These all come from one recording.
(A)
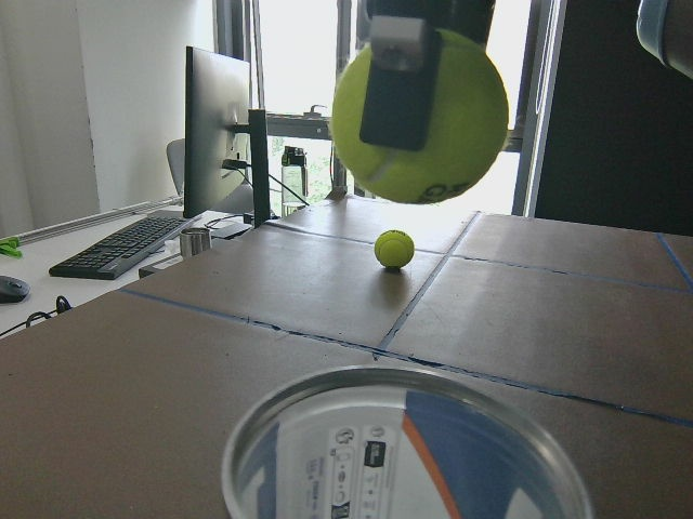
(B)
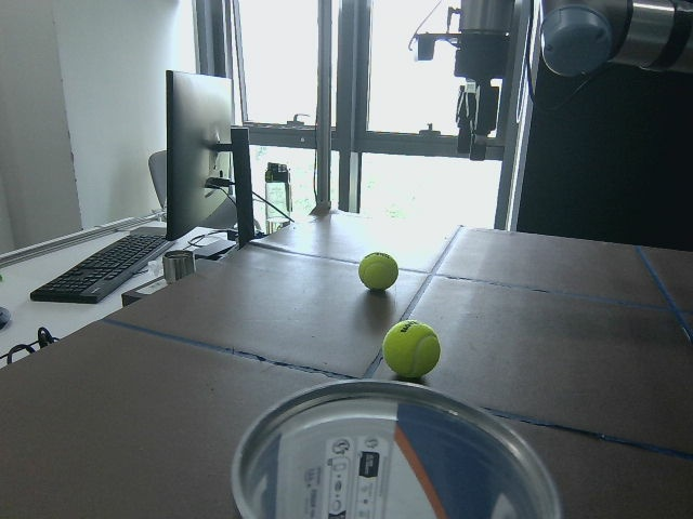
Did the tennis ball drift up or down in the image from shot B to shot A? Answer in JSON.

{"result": "up"}

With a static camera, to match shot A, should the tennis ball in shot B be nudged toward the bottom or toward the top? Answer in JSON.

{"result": "toward the top"}

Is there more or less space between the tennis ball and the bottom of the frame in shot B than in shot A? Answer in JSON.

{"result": "less"}

